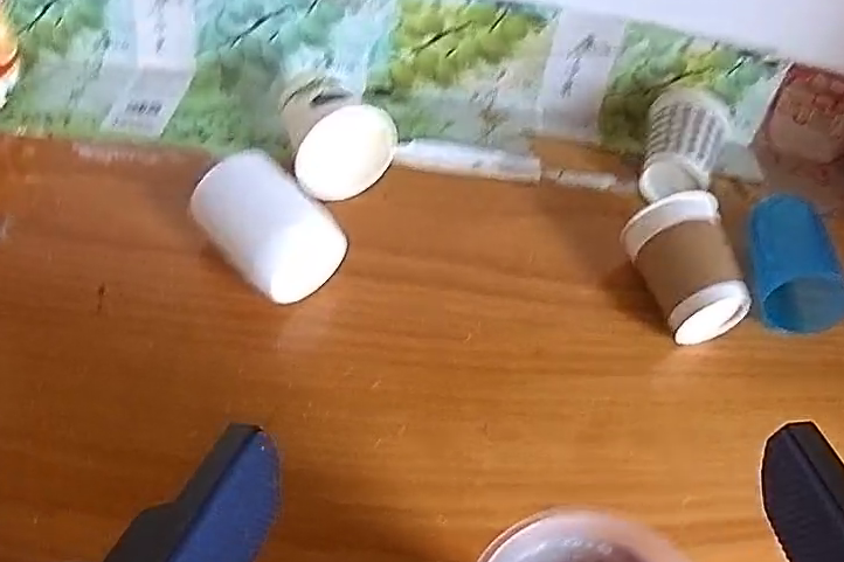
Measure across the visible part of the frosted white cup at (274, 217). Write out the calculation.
Real size ≈ 6.3 cm
Opposite edges: (231, 264), (301, 190)
Apparent size = √((301 − 231)² + (264 − 190)²) = 102 px
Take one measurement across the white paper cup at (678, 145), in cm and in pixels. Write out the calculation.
Real size ≈ 6.0 cm
Opposite edges: (646, 140), (719, 152)
Apparent size = √((719 − 646)² + (152 − 140)²) = 74 px
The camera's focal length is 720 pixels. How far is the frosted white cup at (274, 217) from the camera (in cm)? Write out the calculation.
Depth = focal length × real size ÷ apparent size = 720 × 6.3 ÷ 102 = 44.5 cm
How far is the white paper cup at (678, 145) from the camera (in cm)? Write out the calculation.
Depth = focal length × real size ÷ apparent size = 720 × 6.0 ÷ 74 = 58.4 cm
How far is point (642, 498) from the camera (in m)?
0.390
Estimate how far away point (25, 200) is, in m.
0.442
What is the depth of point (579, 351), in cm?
45.8
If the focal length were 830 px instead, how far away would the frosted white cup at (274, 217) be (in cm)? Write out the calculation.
Depth = focal length × real size ÷ apparent size = 830 × 6.3 ÷ 102 = 51.3 cm
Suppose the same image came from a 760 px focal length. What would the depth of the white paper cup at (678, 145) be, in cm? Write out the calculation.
Depth = focal length × real size ÷ apparent size = 760 × 6.0 ÷ 74 = 61.6 cm
